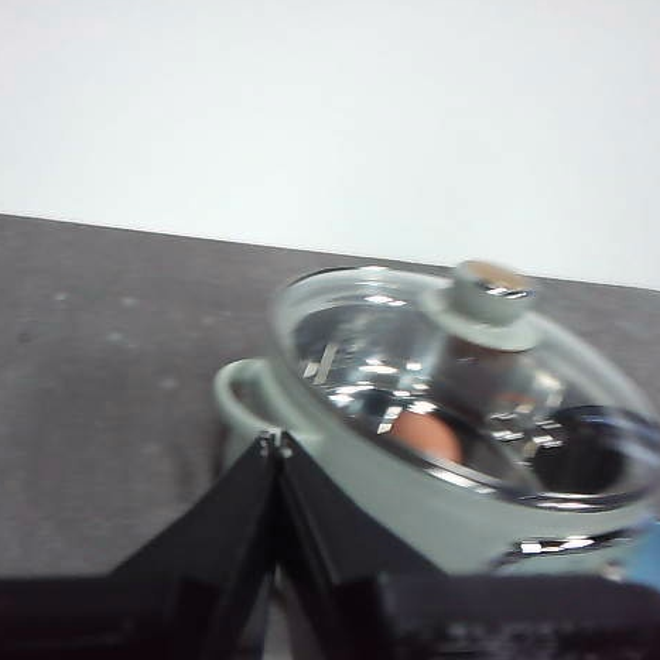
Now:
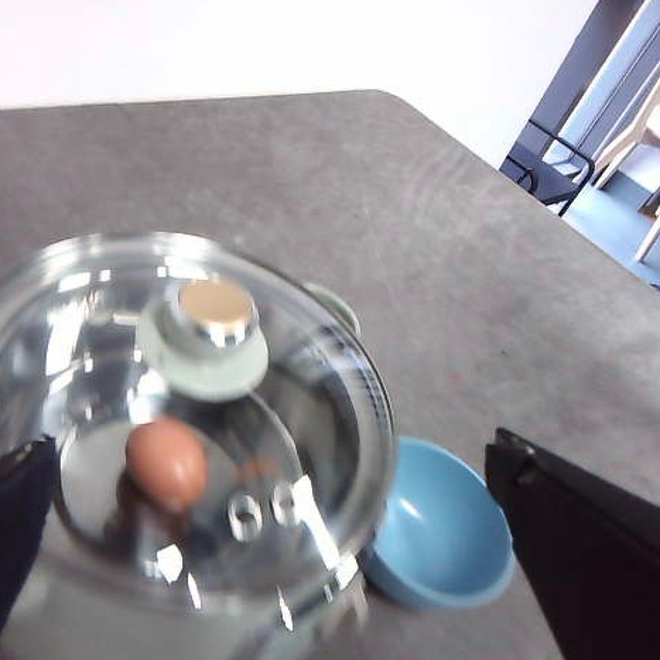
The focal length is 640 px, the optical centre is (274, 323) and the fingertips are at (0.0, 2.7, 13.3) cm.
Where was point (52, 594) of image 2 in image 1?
[329, 440]
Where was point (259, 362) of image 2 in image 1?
[530, 335]
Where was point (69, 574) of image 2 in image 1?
[347, 423]
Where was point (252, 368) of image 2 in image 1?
[523, 336]
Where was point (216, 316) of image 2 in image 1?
[497, 278]
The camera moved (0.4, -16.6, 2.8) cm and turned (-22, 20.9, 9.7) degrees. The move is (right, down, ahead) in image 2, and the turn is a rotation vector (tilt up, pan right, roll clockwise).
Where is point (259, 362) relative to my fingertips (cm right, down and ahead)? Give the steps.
In image 1: (530, 335)
Lens distortion: small
Without the rotation = (530, 335) rotated by (22, -20.9, -9.7) degrees = (269, 60)
Shift in y = 60 - 362 = -302 px
Pixels from centre = 60 - 323 = -263 px
Depth = (focal length * move down - pixels from centre * move ahead) / shift = (640 * (-16.6) - (-263) * 2.8) / (-302) = (-10624 - (-736.4)) / (-302) = -9887.6 / (-302) = 32.7 cm
Right of the camera = (x - centre x) * depth / focal length = (259 - 274) * 32.7 / 640 = -0.8 cm
Down from the camera = (y - centre y) * depth / focal length = (362 - 323) * 32.7 / 640 = 2.0 cm
From the fingertips = (right, down, depth) - fingertips = (-0.8, 2.0, 32.7) - (0.0, 2.7, 13.3) = (-0.8, -0.7, 19.4) cm
Between the fingers? no
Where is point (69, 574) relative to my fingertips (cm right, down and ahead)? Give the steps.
In image 1: (347, 423)
Lens distortion: small
Without the rotation = (347, 423) rotated by (22, -20.9, -9.7) degrees = (102, 178)
Shift in y = 178 - 574 = -396 px
Pixels from centre = 178 - 323 = -145 px
Depth = (focal length * move down - pixels from centre * move ahead) / shift = (640 * (-16.6) - (-145) * 2.8) / (-396) = (-10624 - (-406)) / (-396) = -10218 / (-396) = 25.8 cm
Right of the camera = (x - centre x) * depth / focal length = (69 - 274) * 25.8 / 640 = -8.3 cm
Down from the camera = (y - centre y) * depth / focal length = (574 - 323) * 25.8 / 640 = 10.1 cm
From the fingertips = (right, down, depth) - fingertips = (-8.3, 10.1, 25.8) - (0.0, 2.7, 13.3) = (-8.3, 7.4, 12.5) cm
Between the fingers? no
